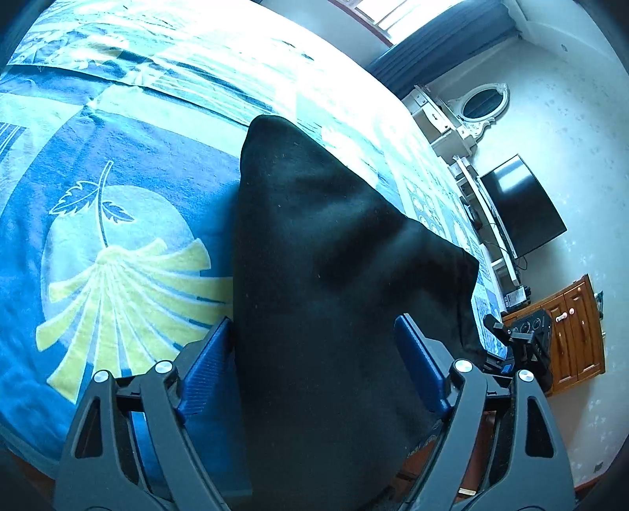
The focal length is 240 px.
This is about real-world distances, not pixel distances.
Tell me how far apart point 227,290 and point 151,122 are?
15.1 cm

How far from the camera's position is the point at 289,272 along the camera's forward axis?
138 mm

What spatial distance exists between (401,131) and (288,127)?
678 millimetres

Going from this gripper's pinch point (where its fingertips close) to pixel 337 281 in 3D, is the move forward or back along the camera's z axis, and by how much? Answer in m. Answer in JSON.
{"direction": "forward", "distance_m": 0.032}

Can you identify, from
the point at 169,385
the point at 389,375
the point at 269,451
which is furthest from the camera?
the point at 389,375

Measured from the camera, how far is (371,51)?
2128 millimetres

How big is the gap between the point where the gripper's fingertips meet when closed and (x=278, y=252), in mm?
41

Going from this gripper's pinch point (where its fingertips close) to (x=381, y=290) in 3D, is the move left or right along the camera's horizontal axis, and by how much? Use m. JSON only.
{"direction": "right", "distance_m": 0.055}

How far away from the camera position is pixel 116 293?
0.289ft

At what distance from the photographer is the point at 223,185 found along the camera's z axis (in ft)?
0.532

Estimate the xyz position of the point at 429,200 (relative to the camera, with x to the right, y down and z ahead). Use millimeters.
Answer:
(264, -121, 503)

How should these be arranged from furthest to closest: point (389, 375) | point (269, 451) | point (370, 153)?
point (370, 153)
point (389, 375)
point (269, 451)

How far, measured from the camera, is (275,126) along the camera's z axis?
18.4 centimetres

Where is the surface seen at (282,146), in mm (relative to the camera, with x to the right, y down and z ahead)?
(-26, -87, 182)

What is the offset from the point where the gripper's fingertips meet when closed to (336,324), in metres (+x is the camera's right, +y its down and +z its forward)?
(0.014, 0.010, 0.016)

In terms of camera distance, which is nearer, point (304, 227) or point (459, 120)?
point (304, 227)

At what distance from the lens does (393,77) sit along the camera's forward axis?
90.77 inches

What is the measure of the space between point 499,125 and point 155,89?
296.1 centimetres

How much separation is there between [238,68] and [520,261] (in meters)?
2.010

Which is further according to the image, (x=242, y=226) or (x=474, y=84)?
(x=474, y=84)

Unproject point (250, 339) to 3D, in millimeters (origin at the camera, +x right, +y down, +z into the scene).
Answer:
(-31, 42, 109)

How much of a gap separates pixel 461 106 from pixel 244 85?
3.153 metres

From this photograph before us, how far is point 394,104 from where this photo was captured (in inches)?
40.06

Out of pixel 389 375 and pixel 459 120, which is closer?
pixel 389 375

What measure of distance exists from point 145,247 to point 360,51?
3.250 metres

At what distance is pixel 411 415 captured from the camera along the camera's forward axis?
15.4cm

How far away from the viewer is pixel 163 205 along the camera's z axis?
12.5cm
